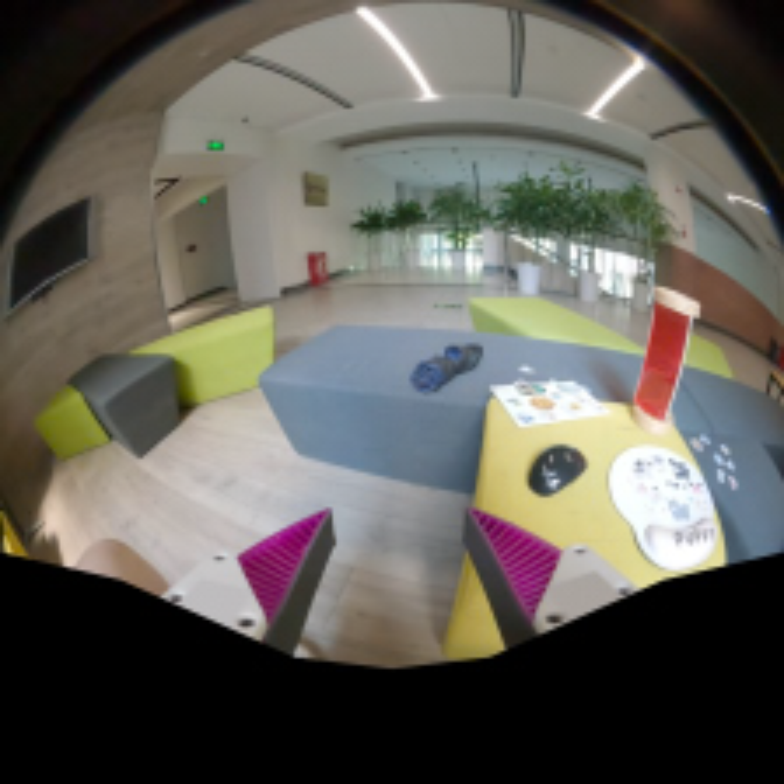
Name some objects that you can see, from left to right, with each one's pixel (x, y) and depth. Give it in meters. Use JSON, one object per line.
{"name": "yellow ottoman", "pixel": [229, 355], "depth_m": 1.410}
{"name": "lime green bench", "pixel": [229, 355], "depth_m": 1.410}
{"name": "red fire extinguisher box", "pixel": [316, 260], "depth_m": 4.868}
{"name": "potted green plant", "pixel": [372, 222], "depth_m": 5.637}
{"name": "potted green plant", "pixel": [404, 218], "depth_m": 5.454}
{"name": "dark blue rolled cloth", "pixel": [428, 376], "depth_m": 0.670}
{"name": "potted green plant", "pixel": [453, 208], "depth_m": 5.145}
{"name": "lime green bench", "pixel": [516, 316], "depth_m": 1.189}
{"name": "potted green plant", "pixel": [526, 208], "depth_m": 2.976}
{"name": "black computer mouse", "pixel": [554, 470], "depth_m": 0.338}
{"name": "yellow ottoman", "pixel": [586, 512], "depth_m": 0.298}

